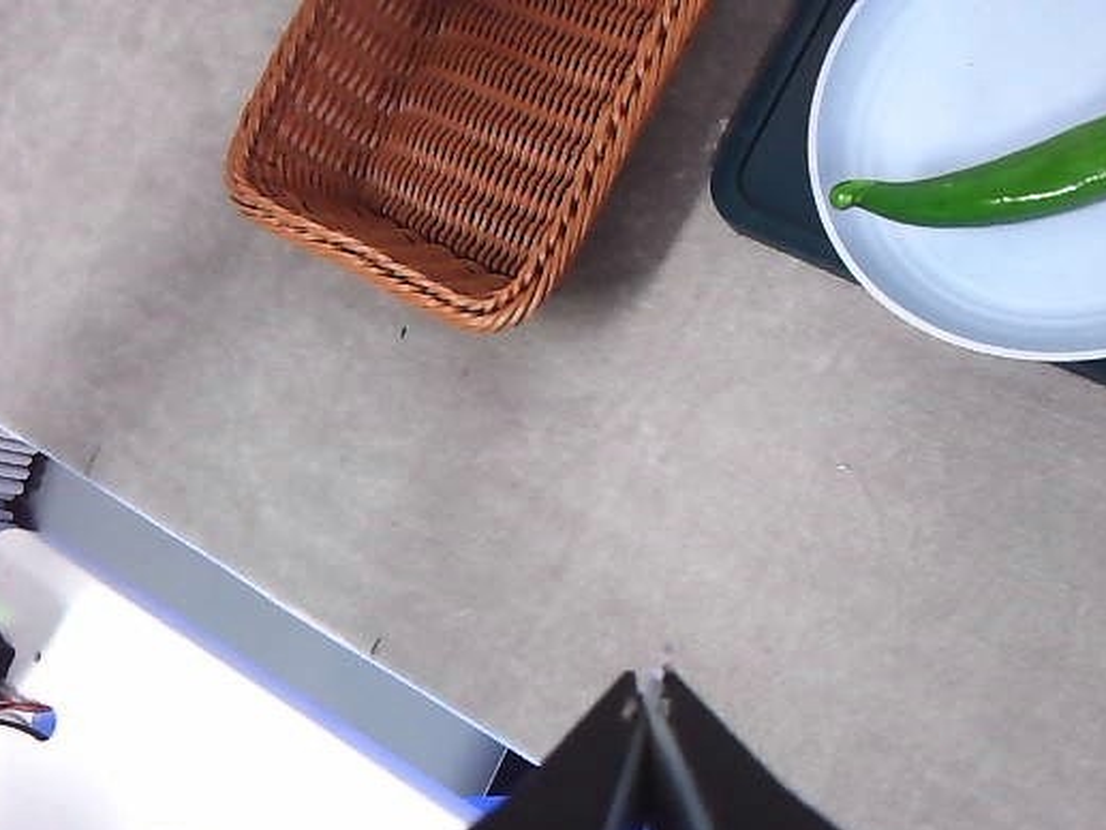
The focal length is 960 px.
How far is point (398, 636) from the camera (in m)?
0.47
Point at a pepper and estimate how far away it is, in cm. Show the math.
Pixel: (1070, 157)
Edge pixels: (1069, 130), (1092, 203)
Span in the image = √((1092 - 1069)² + (203 - 130)²) = 77 px
Actual span ≈ 2.9 cm
Depth = focal length · actual span / span in the image = 960 · 2.9 / 77 = 36.2 cm
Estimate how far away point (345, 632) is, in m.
0.48
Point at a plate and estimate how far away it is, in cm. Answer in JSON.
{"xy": [953, 281], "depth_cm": 39.4}
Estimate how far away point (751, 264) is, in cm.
43.1
